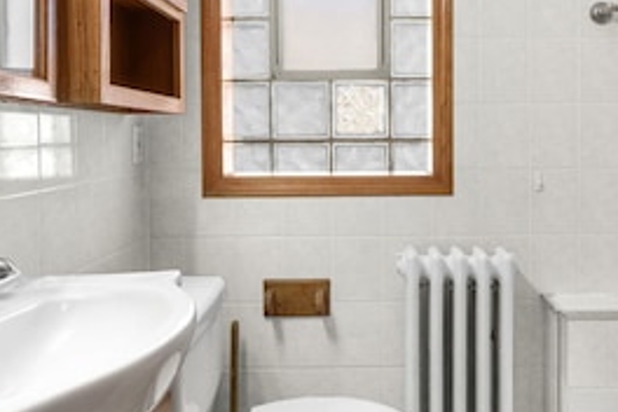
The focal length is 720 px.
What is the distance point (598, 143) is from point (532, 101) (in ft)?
0.80

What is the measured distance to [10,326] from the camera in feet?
3.85

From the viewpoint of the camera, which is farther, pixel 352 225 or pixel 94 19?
pixel 352 225

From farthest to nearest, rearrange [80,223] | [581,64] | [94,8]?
[581,64] → [80,223] → [94,8]

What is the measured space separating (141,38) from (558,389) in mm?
1576

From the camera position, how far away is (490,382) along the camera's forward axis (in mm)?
2107

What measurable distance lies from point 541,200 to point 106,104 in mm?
1329

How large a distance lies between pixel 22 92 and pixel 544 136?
1500mm

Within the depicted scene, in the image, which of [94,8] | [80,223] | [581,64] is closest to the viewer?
[94,8]

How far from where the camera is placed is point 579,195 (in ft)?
7.15

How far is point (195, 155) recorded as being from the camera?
2261mm

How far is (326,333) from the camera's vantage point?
7.47ft

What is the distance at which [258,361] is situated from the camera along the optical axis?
7.55 feet

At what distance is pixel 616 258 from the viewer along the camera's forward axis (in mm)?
2185

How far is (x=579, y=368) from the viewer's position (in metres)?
2.08

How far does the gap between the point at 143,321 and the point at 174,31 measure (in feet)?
3.51

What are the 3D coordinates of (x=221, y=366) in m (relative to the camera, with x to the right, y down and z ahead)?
(-0.23, 0.44, 2.09)

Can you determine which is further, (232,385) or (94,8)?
(232,385)

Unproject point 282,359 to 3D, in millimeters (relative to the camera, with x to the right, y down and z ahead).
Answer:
(-73, 463, 2297)

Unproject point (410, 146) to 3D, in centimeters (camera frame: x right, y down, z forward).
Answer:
(34, -20, 233)

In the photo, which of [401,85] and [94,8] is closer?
[94,8]

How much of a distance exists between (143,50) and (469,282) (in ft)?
3.73

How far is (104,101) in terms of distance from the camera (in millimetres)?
1522
